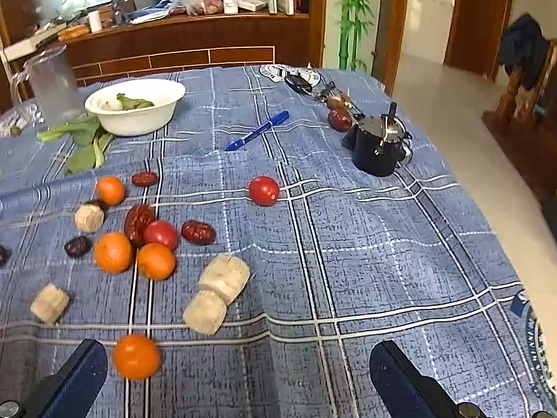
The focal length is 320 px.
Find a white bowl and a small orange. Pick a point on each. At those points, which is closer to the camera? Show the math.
White bowl: pixel (164, 92), depth: about 45.1 cm
Small orange: pixel (113, 248), depth: about 26.0 cm
Depths: 26.0 < 45.1
Closer: small orange
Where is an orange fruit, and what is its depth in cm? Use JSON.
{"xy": [136, 355], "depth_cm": 20.0}
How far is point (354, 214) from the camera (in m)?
0.293
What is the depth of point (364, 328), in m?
0.229
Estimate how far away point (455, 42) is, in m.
2.878
